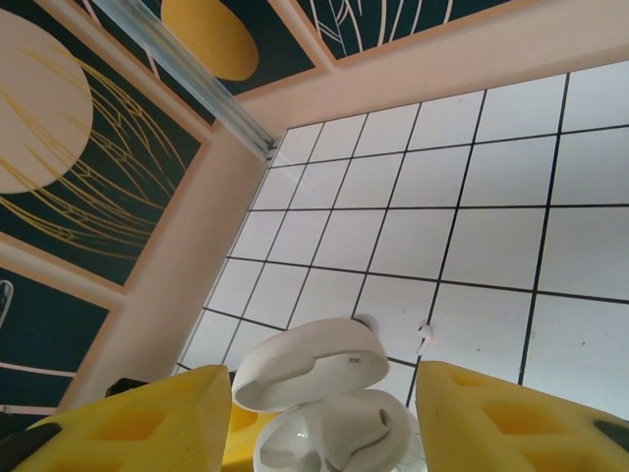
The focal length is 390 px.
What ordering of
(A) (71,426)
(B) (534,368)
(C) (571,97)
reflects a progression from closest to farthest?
1. (A) (71,426)
2. (B) (534,368)
3. (C) (571,97)

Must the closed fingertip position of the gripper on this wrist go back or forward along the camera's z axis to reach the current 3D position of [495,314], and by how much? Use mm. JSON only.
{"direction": "forward", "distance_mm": 302}

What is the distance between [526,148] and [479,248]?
0.461 ft

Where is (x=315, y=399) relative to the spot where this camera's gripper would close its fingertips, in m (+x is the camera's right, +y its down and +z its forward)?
(-0.002, 0.013, 0.021)

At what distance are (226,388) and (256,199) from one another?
682 millimetres

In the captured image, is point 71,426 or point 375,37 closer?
point 71,426

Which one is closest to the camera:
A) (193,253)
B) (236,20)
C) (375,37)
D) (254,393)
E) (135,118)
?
(254,393)

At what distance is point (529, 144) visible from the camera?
1.534 ft

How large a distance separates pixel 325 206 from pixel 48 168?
1.383 ft

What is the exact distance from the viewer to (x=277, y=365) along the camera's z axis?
10.4 cm

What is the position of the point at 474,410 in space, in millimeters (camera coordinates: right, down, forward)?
(27, 29, 66)

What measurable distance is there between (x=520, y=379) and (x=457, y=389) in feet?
1.113

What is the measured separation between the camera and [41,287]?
1.865 ft

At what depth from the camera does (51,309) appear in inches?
22.76

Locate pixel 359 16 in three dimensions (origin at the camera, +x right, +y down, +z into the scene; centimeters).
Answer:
(6.2, -30.7, 52.9)

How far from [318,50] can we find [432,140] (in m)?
0.228

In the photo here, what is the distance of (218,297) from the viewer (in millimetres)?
673

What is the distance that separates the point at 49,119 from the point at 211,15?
11.62 inches

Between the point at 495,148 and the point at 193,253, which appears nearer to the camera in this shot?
the point at 495,148

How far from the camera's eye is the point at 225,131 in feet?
2.646

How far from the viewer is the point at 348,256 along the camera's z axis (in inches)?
21.54

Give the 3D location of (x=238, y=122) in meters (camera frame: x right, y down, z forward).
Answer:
(-0.159, -0.246, 0.811)

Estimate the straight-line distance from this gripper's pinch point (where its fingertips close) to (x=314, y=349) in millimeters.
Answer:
13

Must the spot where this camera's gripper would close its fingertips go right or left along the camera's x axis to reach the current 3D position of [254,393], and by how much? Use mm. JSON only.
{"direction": "left", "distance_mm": 19}

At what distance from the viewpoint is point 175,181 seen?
726 millimetres

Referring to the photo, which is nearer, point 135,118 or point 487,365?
point 487,365

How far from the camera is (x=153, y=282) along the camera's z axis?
0.694m
